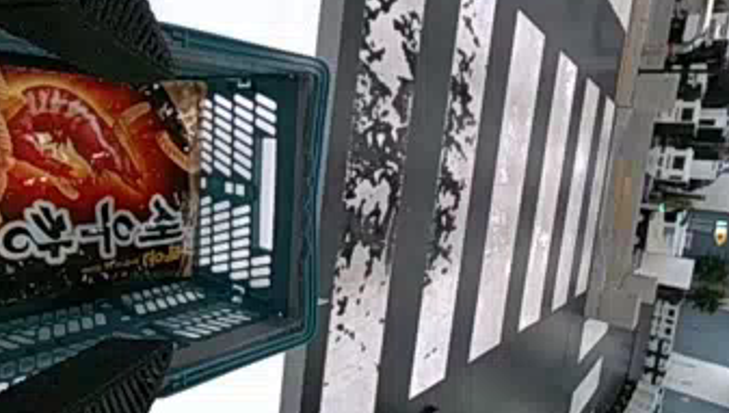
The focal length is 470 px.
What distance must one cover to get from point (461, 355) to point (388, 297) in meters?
1.08

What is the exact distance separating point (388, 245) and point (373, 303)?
26.6cm

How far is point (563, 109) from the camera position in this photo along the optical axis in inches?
153.87

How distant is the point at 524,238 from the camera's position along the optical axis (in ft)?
11.79

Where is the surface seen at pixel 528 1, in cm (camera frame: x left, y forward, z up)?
(-103.0, 298.6, 129.4)

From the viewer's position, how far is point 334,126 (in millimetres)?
1694

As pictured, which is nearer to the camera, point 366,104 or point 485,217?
point 366,104

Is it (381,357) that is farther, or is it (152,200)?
(381,357)

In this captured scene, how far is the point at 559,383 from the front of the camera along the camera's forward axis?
5294 millimetres

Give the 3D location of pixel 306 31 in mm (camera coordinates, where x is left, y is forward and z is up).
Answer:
(68, 538, 202)

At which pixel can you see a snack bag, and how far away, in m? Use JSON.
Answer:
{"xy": [87, 174], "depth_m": 0.330}

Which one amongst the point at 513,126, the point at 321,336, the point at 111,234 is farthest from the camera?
the point at 513,126

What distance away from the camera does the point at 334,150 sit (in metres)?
1.71

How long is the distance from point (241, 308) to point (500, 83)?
2725 millimetres

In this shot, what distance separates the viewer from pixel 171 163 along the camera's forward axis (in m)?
0.38

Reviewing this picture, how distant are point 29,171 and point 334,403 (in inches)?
72.77

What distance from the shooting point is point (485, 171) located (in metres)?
2.83

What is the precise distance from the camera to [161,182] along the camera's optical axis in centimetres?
37.3
